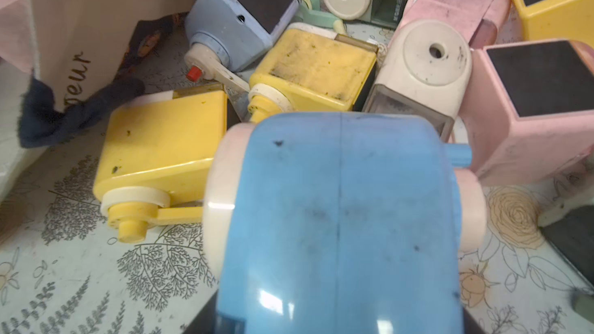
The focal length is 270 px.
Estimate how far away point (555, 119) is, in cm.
13.1
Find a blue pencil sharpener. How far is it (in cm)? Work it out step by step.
Position in the image: (337, 226)
Endpoints: (226, 247), (457, 252)
Span in pixels = sqrt((457 - 226)^2 + (252 - 247)^2) = 231 px
True span: about 5.2 cm
Distance from the camera = focal length * true span / span in pixels = 270 * 5.2 / 231 = 6.1 cm
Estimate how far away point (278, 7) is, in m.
0.21
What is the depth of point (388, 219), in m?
0.06
